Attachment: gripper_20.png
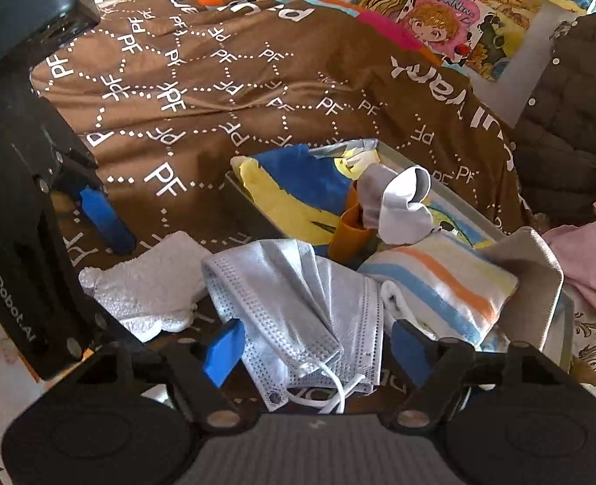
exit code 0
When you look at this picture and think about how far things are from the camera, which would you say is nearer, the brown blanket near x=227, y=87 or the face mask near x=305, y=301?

In this photo, of the brown blanket near x=227, y=87 and the face mask near x=305, y=301, the one closer to the camera is the face mask.

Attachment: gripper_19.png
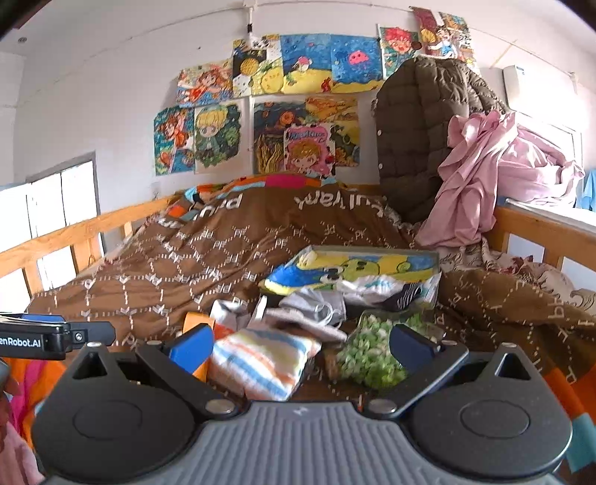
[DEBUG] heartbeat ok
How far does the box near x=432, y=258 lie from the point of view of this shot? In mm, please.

The depth of the box near x=432, y=258 is 620 millimeters.

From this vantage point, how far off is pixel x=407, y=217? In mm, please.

The distance between the lens and pixel x=407, y=217 is 957 millimeters.

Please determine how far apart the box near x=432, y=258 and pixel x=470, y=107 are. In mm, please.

The estimated distance from pixel x=470, y=107 to the box near x=432, y=258 is 615 millimeters.

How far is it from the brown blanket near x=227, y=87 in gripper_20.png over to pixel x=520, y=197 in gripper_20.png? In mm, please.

The estimated distance from pixel x=520, y=197 in gripper_20.png to the brown blanket near x=227, y=87 in gripper_20.png is 496 millimeters.

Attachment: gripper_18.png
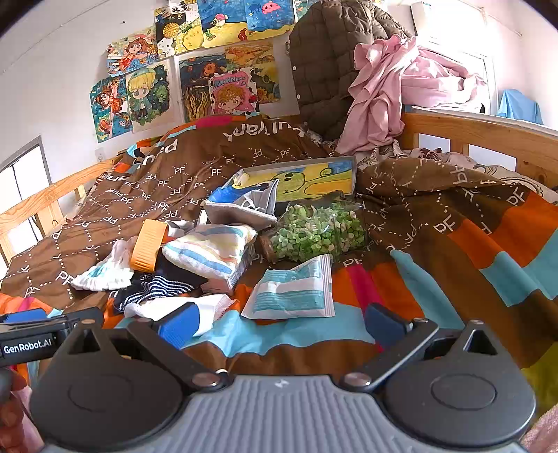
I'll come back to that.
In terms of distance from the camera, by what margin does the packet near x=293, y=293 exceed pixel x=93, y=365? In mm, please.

The packet near x=293, y=293 is farther from the camera than pixel x=93, y=365 by 243 millimeters.

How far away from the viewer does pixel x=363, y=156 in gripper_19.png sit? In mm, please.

The distance from the camera to pixel x=363, y=156 in gripper_19.png comes out to 1305 millimeters.

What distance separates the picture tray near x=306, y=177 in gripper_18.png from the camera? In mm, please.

By my estimate, the picture tray near x=306, y=177 in gripper_18.png is 701 millimeters from the camera.

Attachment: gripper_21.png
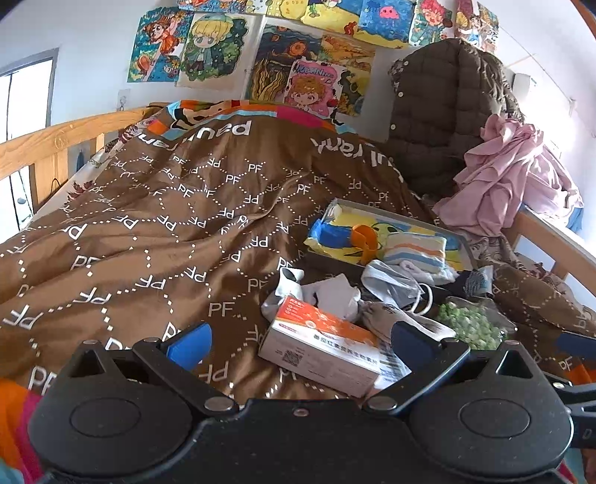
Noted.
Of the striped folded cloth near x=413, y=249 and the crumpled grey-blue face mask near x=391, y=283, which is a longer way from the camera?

Comparing the crumpled grey-blue face mask near x=391, y=283 and the striped folded cloth near x=413, y=249, the more distant object is the striped folded cloth.

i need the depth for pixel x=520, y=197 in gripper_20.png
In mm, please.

Pixel x=520, y=197 in gripper_20.png is at a depth of 456 millimeters.

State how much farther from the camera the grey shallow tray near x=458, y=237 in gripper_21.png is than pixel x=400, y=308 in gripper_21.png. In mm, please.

Taking pixel x=400, y=308 in gripper_21.png as the reference, the grey shallow tray near x=458, y=237 in gripper_21.png is farther away by 226 millimeters.

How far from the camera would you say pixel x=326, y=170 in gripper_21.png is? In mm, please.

Pixel x=326, y=170 in gripper_21.png appears at a camera distance of 732 millimeters.

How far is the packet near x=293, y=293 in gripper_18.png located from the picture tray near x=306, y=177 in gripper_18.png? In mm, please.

Straight-line distance, the packet near x=293, y=293 in gripper_18.png to the picture tray near x=306, y=177 in gripper_18.png: 474 millimeters.

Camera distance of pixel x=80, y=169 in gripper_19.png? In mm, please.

Pixel x=80, y=169 in gripper_19.png sits 1337 millimeters from the camera.

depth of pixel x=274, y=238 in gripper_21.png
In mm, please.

Pixel x=274, y=238 in gripper_21.png appears at a camera distance of 505 millimeters.

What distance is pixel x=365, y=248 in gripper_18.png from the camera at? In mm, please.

Pixel x=365, y=248 in gripper_18.png lies at roughly 401 millimeters from the camera.

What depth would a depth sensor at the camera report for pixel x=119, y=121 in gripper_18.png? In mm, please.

Pixel x=119, y=121 in gripper_18.png sits 1149 millimeters from the camera.

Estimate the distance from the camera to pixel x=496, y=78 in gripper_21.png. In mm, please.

Relative to the camera, pixel x=496, y=78 in gripper_21.png sits at a depth of 666 millimeters.

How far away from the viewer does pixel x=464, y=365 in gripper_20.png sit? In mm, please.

Measured from the camera, pixel x=464, y=365 in gripper_20.png is 72 millimeters away.

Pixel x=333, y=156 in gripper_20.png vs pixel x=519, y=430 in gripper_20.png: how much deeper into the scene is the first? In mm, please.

Pixel x=333, y=156 in gripper_20.png is more remote from the camera than pixel x=519, y=430 in gripper_20.png by 345 millimeters.

